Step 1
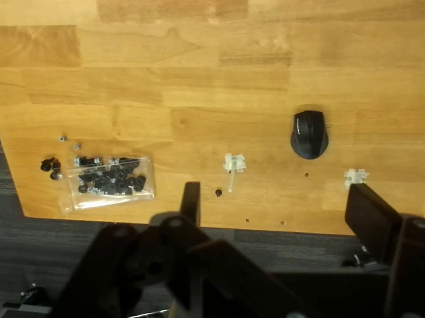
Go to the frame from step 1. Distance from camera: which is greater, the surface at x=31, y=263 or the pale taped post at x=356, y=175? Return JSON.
{"estimate": "surface at x=31, y=263"}

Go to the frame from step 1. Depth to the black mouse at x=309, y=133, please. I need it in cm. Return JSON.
{"estimate_cm": 62.8}

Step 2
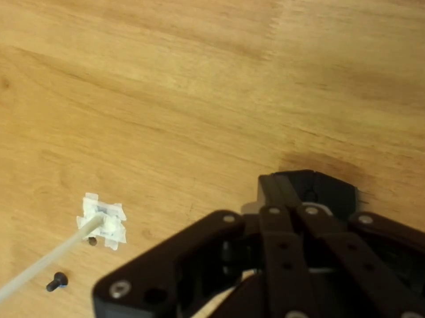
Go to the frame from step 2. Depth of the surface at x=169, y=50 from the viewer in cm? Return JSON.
{"estimate_cm": 22.8}

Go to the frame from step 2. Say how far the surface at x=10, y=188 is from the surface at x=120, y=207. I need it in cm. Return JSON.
{"estimate_cm": 11.9}

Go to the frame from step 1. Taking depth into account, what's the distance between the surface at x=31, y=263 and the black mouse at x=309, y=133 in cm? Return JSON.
{"estimate_cm": 209.0}

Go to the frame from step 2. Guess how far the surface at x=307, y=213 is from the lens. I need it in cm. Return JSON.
{"estimate_cm": 12.6}

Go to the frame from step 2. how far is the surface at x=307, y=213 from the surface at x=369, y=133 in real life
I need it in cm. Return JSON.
{"estimate_cm": 10.2}

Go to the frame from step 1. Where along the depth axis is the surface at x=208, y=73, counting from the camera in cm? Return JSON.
{"estimate_cm": 62.3}

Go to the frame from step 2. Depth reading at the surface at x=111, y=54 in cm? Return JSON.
{"estimate_cm": 24.2}

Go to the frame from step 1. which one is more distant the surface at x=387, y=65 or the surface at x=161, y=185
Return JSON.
{"estimate": "surface at x=161, y=185"}

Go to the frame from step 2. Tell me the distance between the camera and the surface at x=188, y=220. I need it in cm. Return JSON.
{"estimate_cm": 25.4}

